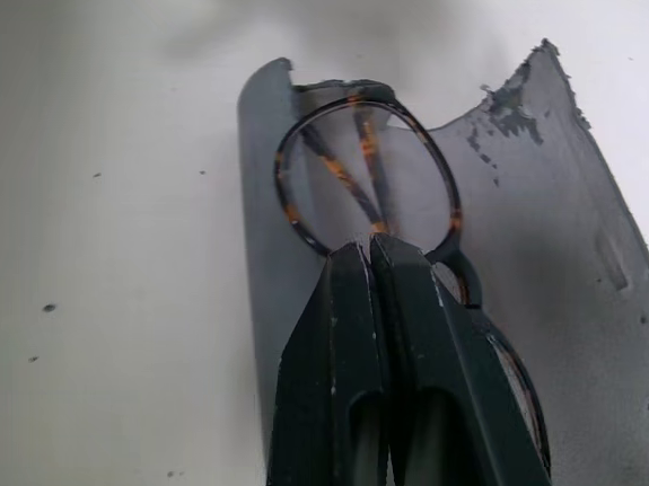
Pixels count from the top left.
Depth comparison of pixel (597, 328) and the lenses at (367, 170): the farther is the lenses at (367, 170).
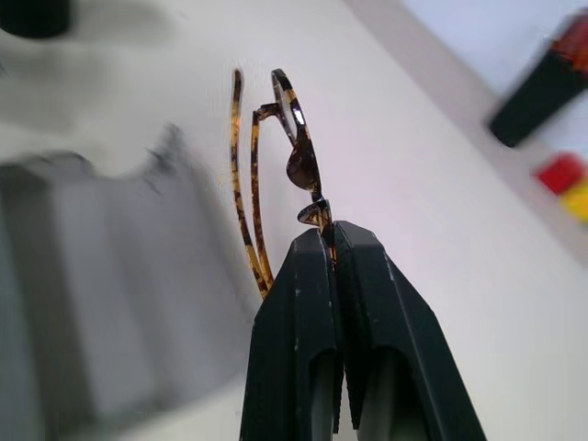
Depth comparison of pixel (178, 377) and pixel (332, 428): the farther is pixel (178, 377).
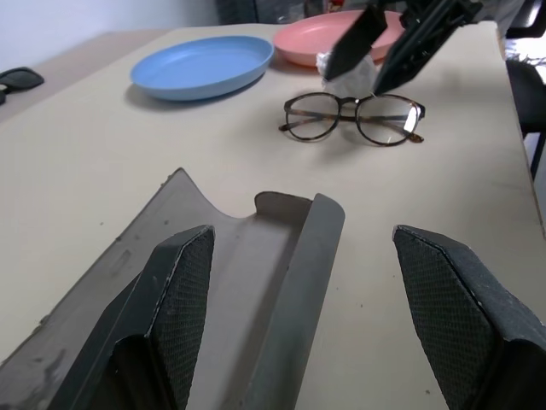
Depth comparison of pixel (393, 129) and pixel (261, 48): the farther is pixel (261, 48).
